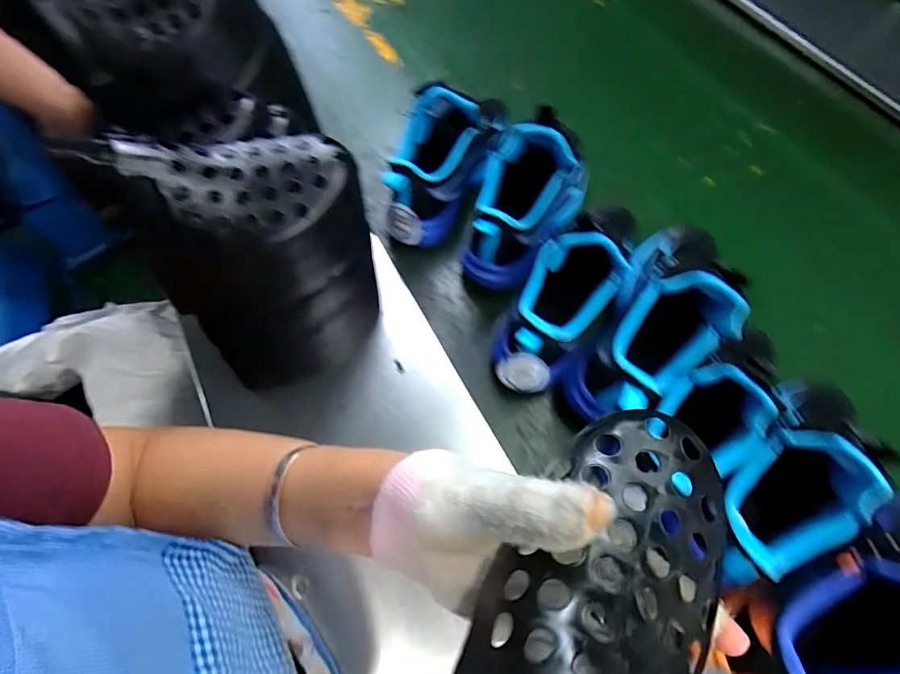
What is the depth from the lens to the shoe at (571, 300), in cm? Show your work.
Opposite edges: (617, 206), (515, 393)
Real size across the view ≈ 19.6 cm
Size in pixels = √((617 − 515)² + (393 − 206)²) = 213 px
Focal length ≈ 450 px
Depth = focal length × real size ÷ size in pixels = 450 × 19.6 ÷ 213 = 41.4 cm
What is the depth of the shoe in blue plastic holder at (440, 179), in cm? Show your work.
Opposite edges: (466, 94), (400, 244)
Real size across the view ≈ 18.3 cm
Size in pixels = √((466 − 400)² + (244 − 94)²) = 164 px
Depth = focal length × real size ÷ size in pixels = 450 × 18.3 ÷ 164 = 50.2 cm
